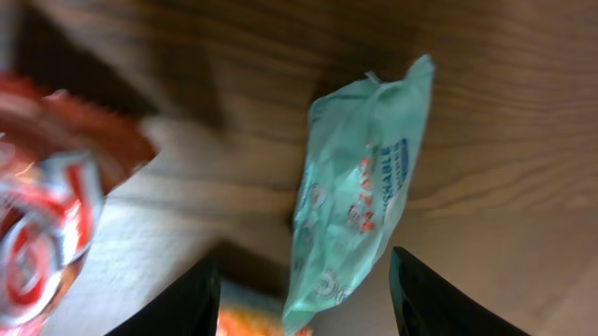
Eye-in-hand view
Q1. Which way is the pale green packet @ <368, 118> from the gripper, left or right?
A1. Right.

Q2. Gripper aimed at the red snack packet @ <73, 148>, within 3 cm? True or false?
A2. False.

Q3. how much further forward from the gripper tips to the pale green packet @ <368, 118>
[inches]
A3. About 1.8 in.

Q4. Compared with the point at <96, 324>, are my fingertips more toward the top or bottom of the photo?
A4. Top.

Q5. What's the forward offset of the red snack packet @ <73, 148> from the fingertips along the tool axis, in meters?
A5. About 0.006 m.

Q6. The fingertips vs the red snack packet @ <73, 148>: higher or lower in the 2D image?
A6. Lower.

